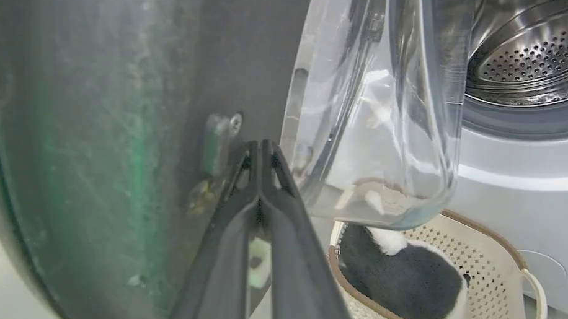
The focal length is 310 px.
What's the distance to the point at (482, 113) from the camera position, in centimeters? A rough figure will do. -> About 47 centimeters
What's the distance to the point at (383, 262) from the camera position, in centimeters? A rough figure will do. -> About 54 centimeters
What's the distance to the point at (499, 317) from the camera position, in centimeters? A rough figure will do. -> About 50 centimeters
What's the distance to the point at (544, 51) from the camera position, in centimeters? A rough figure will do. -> About 40 centimeters
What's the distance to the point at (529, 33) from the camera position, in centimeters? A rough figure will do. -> About 40 centimeters
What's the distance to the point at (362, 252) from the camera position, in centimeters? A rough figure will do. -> About 58 centimeters
